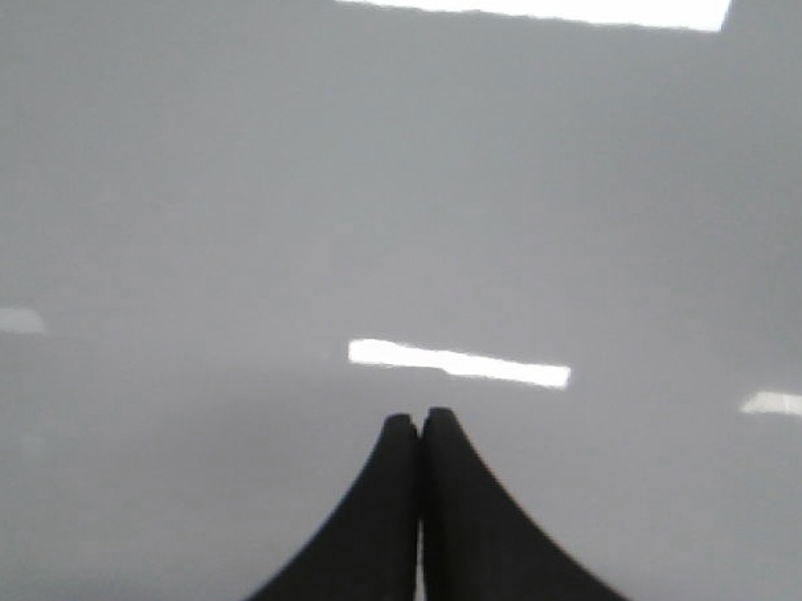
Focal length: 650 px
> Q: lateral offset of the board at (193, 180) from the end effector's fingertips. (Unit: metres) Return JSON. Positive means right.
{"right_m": -0.071}
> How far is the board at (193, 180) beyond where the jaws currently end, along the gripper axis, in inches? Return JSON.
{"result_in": 4.2}
